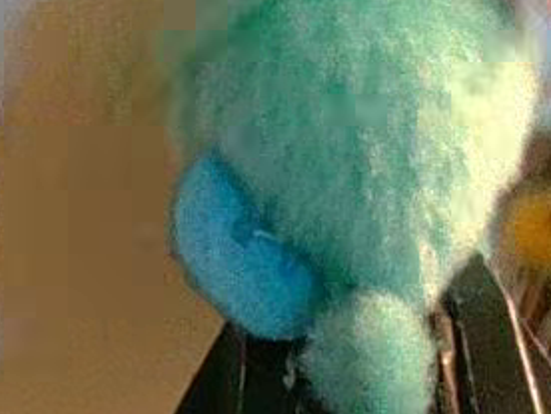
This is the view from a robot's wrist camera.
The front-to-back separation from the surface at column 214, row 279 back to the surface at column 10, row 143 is 4.8 centimeters.
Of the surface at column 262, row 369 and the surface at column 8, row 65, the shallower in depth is the surface at column 262, row 369.
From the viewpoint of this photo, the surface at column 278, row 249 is 7.8 centimeters away.
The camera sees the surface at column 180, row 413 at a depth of 7.7 centimeters.
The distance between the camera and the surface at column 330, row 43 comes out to 7.7 centimeters.
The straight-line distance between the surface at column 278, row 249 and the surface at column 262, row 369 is 1.1 centimeters.
